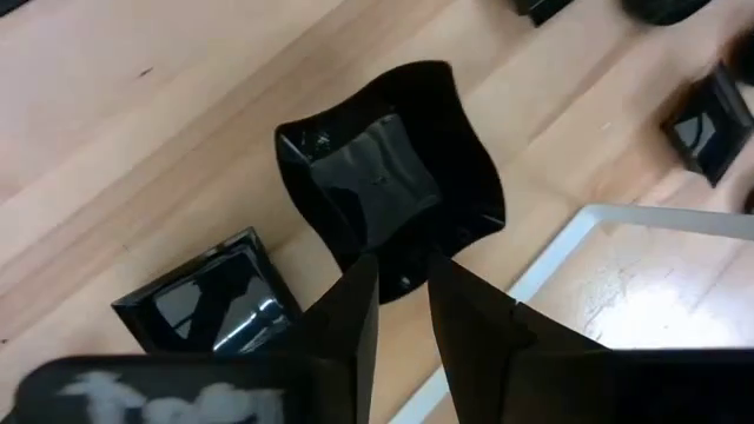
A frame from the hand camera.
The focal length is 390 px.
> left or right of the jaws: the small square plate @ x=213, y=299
left
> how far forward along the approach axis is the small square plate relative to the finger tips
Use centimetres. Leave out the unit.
4.6
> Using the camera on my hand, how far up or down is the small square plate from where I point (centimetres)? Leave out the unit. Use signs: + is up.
-4.0
